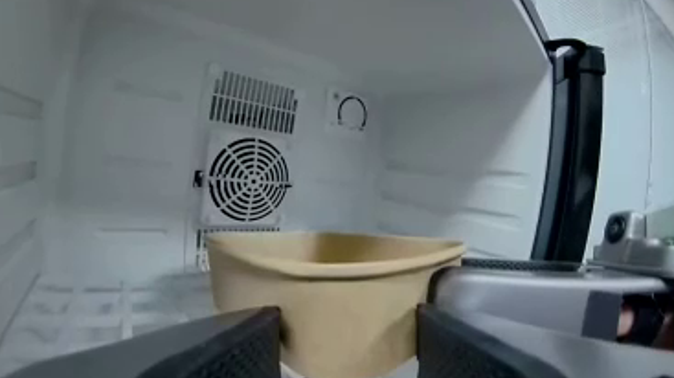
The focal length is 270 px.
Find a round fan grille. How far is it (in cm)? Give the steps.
Position in the image: (250, 186)
Edges: (218, 209), (278, 149)
Span in pixels = sqrt((278 - 218)^2 + (209 - 149)^2) = 85 px
Actual span: about 8.1 cm
Distance = focal length * actual span / span in pixels = 270 * 8.1 / 85 = 25.7 cm
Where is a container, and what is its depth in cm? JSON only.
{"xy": [348, 294], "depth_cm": 8.6}
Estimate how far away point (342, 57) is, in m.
0.274
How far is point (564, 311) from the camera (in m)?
0.082
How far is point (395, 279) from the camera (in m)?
0.092
